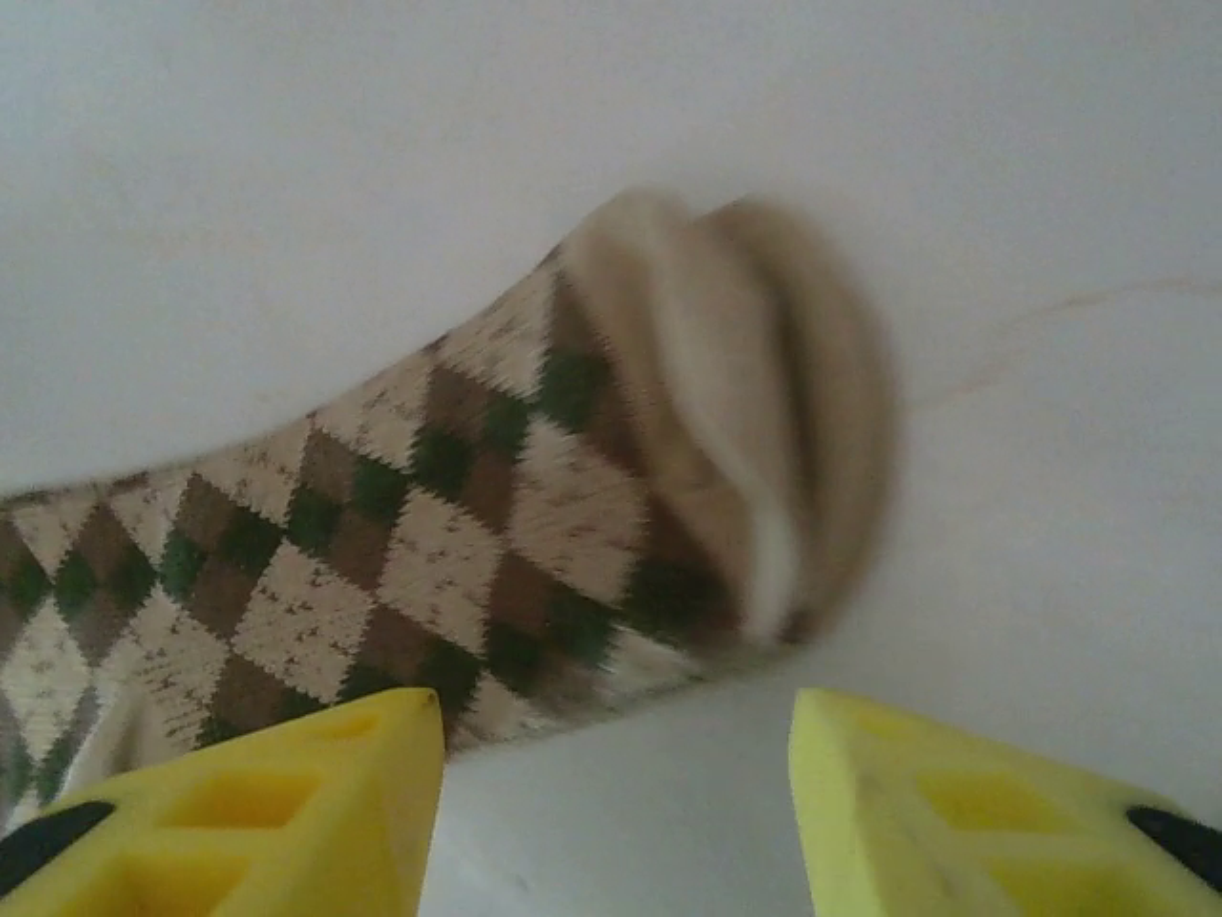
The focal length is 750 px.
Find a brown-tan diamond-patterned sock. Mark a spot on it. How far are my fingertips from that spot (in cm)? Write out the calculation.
Where the fingertips would meet: pixel (618, 726), depth ≈ 9.4 cm
Brown-tan diamond-patterned sock: pixel (596, 497), depth ≈ 13.1 cm
Forward = object depth - fingertip depth = 13.1 - 9.4 = 3.7 cm
Right of the fingertips ≈ -0.3 cm
Down from the fingertips ≈ -2.7 cm
Total distance = √(forward² + right² + down²) = √(3.7² + (-0.3)² + (-2.7)²) = 4.6 cm
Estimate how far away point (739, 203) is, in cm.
13.8
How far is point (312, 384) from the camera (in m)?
0.159
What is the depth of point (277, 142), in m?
0.168
